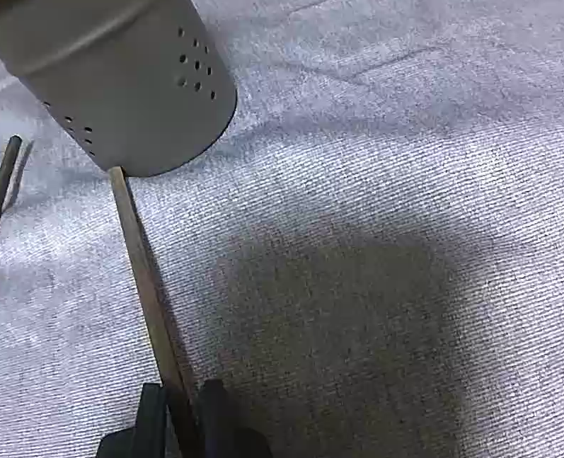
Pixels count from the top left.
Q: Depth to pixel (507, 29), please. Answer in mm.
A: 182
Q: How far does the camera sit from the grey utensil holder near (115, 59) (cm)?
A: 13.0
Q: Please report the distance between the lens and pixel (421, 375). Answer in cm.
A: 11.4
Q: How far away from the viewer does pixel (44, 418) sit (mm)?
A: 130
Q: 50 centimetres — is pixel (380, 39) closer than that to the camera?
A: yes
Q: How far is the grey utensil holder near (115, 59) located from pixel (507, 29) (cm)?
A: 18.3
